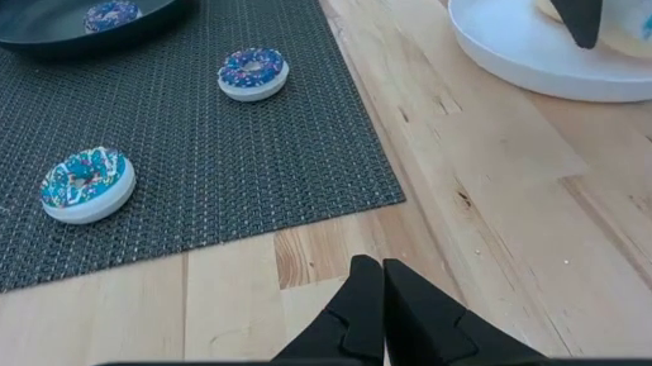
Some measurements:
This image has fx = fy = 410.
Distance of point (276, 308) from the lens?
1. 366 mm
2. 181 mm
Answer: 2.
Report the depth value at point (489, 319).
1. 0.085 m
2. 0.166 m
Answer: 2.
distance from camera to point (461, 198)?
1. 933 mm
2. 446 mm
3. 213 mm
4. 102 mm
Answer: 3.
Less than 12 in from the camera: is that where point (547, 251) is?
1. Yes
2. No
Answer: 1.
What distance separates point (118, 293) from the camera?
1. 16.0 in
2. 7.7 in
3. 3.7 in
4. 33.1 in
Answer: 2.
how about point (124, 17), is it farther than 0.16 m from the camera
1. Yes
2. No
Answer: 1.
